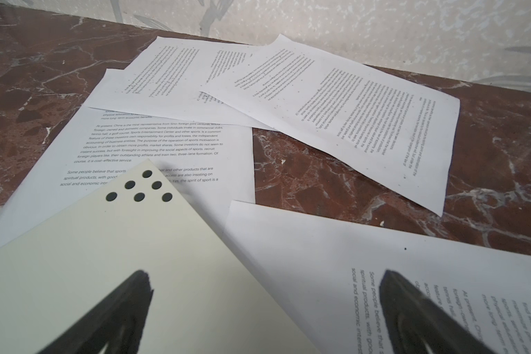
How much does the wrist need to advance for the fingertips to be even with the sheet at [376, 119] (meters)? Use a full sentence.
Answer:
Along the gripper's pointing direction, the sheet at [376, 119] lies ahead of the fingertips by 0.210 m.
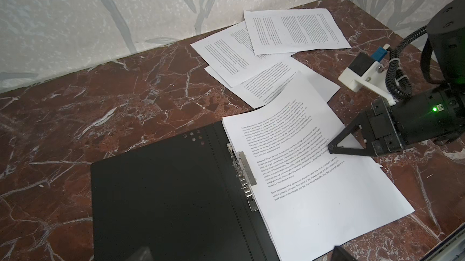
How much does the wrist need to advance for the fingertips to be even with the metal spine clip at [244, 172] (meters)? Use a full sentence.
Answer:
Along the gripper's pointing direction, the metal spine clip at [244, 172] lies ahead of the fingertips by 0.240 m.
